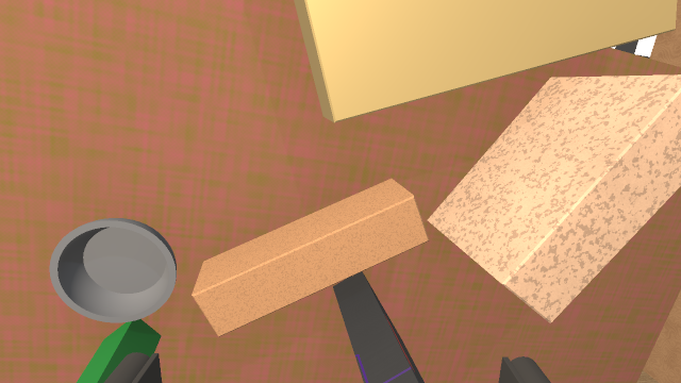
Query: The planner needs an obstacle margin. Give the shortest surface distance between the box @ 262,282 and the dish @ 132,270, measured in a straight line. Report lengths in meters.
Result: 0.01
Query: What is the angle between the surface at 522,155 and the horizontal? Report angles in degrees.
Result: 90
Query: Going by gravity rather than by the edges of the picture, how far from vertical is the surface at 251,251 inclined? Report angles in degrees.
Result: 0
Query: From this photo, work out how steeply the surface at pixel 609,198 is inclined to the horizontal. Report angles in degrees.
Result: 0
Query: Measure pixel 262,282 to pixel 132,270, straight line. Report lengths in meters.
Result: 0.08
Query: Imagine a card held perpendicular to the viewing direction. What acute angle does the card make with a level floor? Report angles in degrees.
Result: 20
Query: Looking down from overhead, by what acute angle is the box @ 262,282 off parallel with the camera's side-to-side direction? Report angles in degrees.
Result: 22
